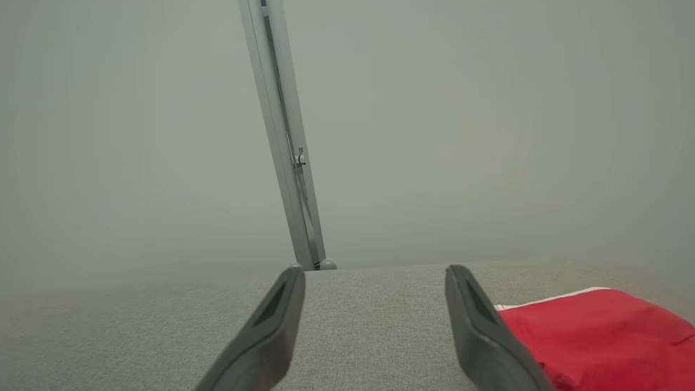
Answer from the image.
range delta the spot at pixel (530, 15) minus the spot at pixel (234, 280): 9.3 centimetres
more distant: the spot at pixel (170, 193) or the spot at pixel (589, 15): The spot at pixel (170, 193)
farthest of the spot at pixel (657, 242) and the spot at pixel (404, 319): The spot at pixel (657, 242)
the spot at pixel (404, 319) → the spot at pixel (530, 15) length: 56.5 centimetres
estimated depth of the spot at pixel (318, 153): 74.9 centimetres
dist the spot at pixel (318, 153) to the spot at pixel (170, 193): 35.1 centimetres
